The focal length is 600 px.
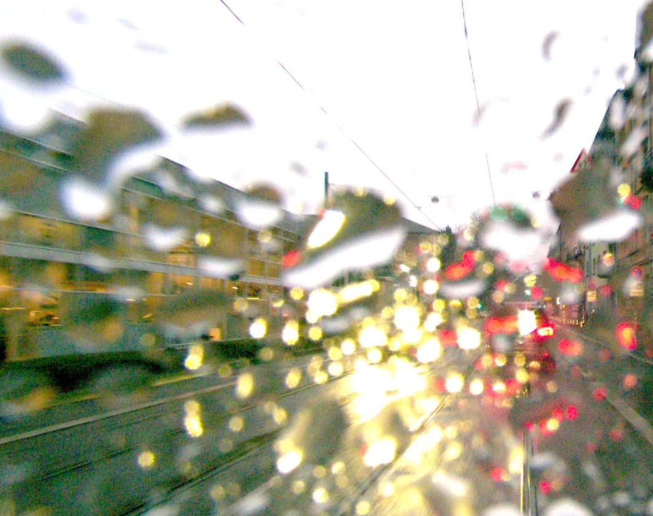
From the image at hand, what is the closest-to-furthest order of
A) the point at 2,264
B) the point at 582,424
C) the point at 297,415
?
the point at 582,424
the point at 297,415
the point at 2,264

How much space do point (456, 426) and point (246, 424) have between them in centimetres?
281

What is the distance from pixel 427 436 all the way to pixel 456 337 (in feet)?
24.4

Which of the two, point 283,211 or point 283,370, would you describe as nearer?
point 283,370

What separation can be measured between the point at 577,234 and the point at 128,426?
13.0 m

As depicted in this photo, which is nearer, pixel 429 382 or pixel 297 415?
pixel 297 415

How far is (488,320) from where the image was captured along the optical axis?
46.9 ft

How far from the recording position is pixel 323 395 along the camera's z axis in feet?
37.2

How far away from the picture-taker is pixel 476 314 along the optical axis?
47.1 ft

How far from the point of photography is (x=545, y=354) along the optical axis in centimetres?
1367

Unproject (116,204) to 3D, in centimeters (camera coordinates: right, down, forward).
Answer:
(-616, -158, 2249)

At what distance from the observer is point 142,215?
2550cm

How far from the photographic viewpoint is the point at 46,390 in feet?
40.2

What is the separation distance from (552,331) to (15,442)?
10.6 metres

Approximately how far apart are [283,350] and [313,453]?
50.7 feet

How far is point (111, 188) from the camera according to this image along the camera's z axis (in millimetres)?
22294

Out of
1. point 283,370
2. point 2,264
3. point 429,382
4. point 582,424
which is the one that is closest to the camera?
point 582,424

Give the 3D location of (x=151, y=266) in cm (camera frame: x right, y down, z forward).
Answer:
(-560, 40, 2410)

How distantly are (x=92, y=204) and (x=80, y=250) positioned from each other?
58.0 inches

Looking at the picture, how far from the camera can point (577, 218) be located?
16785mm

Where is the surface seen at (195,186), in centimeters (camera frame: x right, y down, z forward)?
(-470, -273, 2719)

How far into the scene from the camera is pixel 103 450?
24.3 ft

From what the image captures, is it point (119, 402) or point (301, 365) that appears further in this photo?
point (301, 365)
